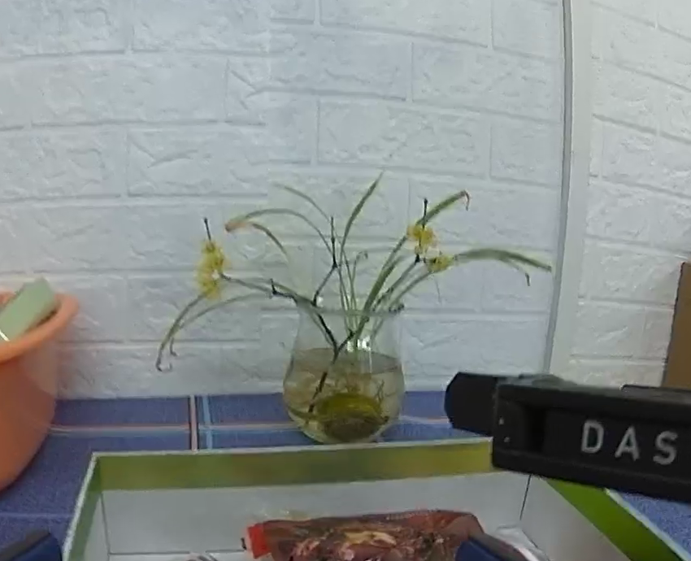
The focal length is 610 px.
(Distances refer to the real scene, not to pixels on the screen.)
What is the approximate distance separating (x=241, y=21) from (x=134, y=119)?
14.6 cm

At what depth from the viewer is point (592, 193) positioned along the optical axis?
69.4cm

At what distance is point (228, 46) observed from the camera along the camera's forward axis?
1.872 feet

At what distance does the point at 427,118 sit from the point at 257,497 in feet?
1.473

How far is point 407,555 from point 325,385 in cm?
28.0

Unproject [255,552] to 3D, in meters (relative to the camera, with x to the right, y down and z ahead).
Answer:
(-0.043, 0.134, 0.278)

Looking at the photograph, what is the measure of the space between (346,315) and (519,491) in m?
0.202

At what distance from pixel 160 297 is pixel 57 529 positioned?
0.966ft

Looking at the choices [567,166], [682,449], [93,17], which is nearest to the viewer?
[682,449]

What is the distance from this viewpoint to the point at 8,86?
519mm

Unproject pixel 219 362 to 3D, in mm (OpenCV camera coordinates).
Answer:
(-131, 84, 615)

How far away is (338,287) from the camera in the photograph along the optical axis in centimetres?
53.5

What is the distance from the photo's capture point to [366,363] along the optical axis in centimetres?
51.8

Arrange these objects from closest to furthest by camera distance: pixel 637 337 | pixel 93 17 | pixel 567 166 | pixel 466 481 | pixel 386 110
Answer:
pixel 466 481
pixel 93 17
pixel 386 110
pixel 567 166
pixel 637 337

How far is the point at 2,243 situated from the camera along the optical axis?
54.1cm

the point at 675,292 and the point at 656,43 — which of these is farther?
the point at 675,292

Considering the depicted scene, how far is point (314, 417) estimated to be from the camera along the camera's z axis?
0.511 metres

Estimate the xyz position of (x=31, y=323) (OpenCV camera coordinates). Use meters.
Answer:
(-0.217, 0.024, 0.381)

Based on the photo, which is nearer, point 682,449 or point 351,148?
point 682,449

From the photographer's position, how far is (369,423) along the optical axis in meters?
0.512

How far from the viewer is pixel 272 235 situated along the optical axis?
1.977ft

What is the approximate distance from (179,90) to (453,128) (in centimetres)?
28.6

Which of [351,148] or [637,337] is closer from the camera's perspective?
[351,148]
